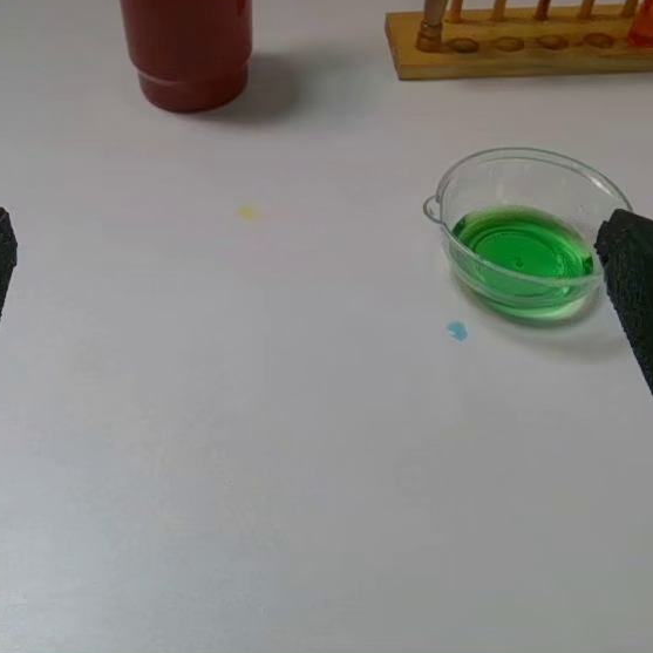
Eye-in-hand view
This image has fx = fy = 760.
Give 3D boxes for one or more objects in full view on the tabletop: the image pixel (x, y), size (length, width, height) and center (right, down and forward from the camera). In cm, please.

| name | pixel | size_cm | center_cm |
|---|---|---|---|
| glass bowl | [519, 226] | [9.5, 8.7, 2.8] | [9.5, -4.9, 38.5] |

